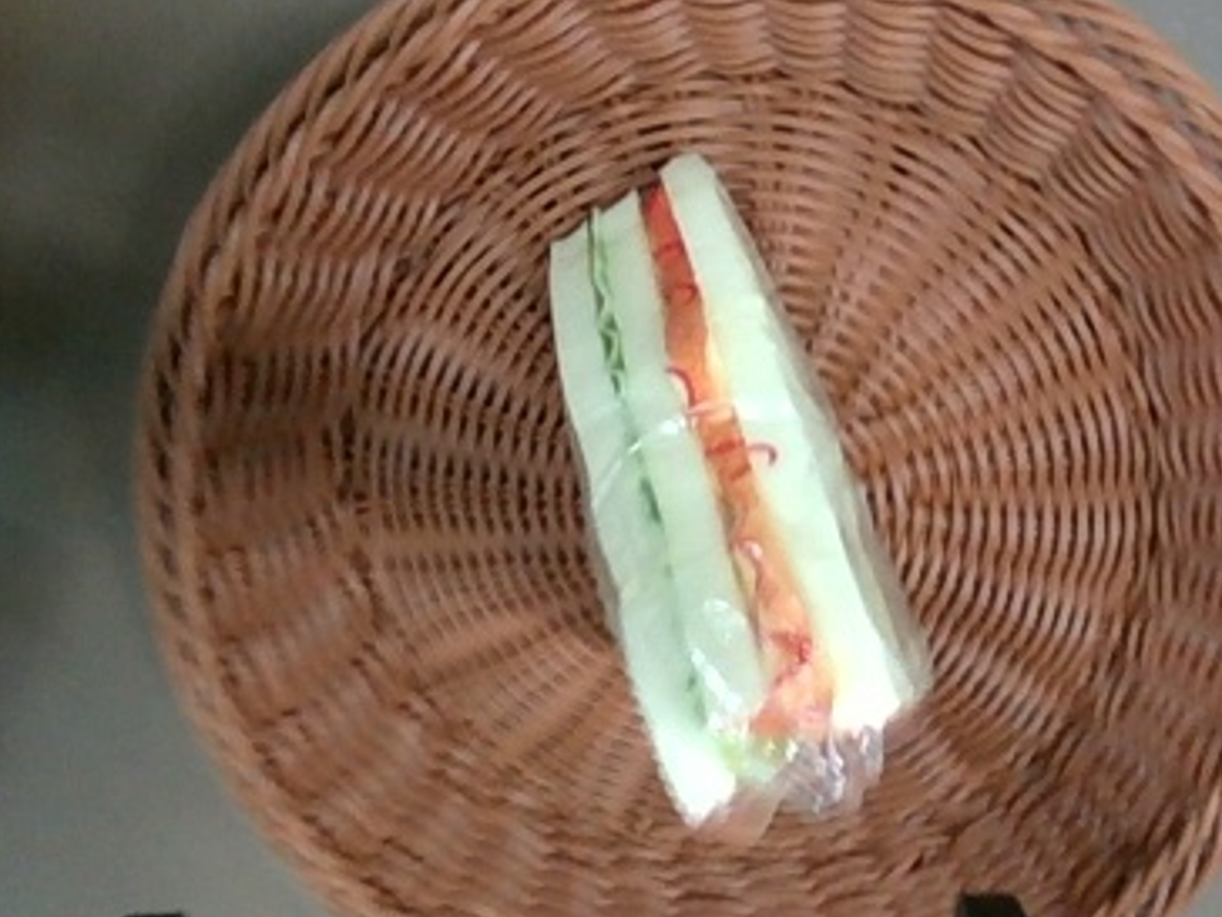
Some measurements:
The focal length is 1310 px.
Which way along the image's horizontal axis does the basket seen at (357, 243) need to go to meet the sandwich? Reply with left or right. right
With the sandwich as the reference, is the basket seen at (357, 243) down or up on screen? up
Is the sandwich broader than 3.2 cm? yes
